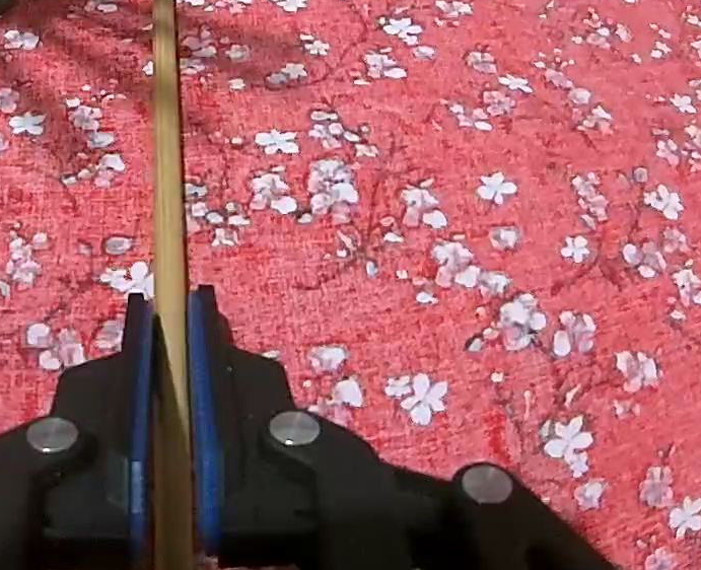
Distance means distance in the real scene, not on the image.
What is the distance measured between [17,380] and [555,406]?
0.381 feet

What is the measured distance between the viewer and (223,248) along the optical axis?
141 mm

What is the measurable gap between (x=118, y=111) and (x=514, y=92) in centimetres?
11.8

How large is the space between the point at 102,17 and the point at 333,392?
0.138 meters

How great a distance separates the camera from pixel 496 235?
15.3 cm

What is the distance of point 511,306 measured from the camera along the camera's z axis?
0.144 meters

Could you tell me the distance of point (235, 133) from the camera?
15.8cm

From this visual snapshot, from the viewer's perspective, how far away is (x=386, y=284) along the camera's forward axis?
143mm

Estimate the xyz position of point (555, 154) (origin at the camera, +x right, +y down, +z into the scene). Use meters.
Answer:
(0.060, -0.034, 0.170)

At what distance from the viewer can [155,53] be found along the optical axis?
0.165 meters

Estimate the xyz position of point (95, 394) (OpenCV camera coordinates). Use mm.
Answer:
(-35, 17, 84)

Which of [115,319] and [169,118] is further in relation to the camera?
[169,118]

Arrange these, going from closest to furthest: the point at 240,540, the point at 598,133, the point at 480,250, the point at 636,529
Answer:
the point at 240,540 < the point at 636,529 < the point at 480,250 < the point at 598,133

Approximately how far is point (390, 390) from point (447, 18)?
0.129m

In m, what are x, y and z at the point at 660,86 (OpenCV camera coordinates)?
(0.114, -0.061, 0.195)

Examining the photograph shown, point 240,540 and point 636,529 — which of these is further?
point 636,529

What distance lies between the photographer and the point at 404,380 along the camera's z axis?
0.132 meters

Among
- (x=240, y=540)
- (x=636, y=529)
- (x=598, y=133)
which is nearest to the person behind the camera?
(x=240, y=540)

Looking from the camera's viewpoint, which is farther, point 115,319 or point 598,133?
point 598,133

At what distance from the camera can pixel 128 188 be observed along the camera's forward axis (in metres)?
0.145

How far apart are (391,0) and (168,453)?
16.1cm

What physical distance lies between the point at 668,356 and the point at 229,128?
130mm

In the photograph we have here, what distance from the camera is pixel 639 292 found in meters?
0.151
